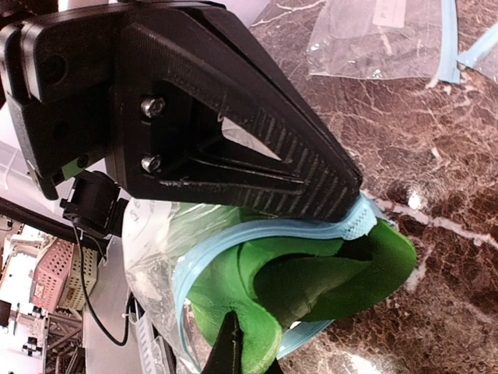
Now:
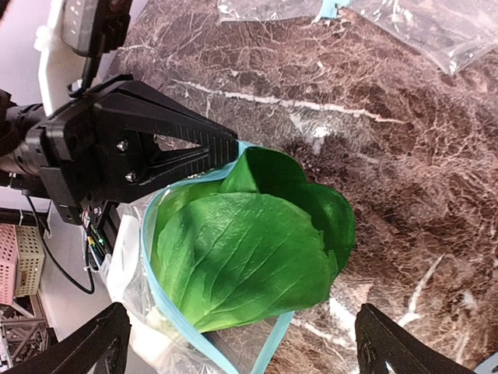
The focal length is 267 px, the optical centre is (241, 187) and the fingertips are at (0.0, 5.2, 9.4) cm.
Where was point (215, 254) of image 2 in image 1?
out of view
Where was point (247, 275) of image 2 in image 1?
out of view
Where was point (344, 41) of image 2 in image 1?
[470, 120]
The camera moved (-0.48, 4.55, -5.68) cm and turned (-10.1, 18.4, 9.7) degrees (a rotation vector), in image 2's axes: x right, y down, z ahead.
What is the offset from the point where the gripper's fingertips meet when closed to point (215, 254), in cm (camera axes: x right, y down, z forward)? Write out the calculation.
Same point in image 1: out of view, so can't triangulate
Estimated depth ≈ 11.5 cm
Right of the camera = (x − centre x) × depth / focal length = (215 − 241) × 11.5 / 267 = -1.1 cm
Down from the camera = (y − centre y) × depth / focal length = (254 − 187) × 11.5 / 267 = 2.9 cm
From the fingertips = (right, down, depth) − fingertips = (-1.1, 2.9, 11.5) − (0.0, 5.2, 9.4) = (-1.1, -2.3, 2.1) cm
If I closed now, would that point be between the fingertips? no
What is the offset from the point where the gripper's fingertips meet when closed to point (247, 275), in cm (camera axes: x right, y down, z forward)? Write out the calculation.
Same point in image 1: out of view, so can't triangulate
Estimated depth ≈ 11.3 cm
Right of the camera ≈ 0.3 cm
Down from the camera ≈ 3.9 cm
From the fingertips = (right, down, depth) − fingertips = (0.3, 3.9, 11.3) − (0.0, 5.2, 9.4) = (0.3, -1.3, 1.9) cm
If I closed now, would that point be between the fingertips? no
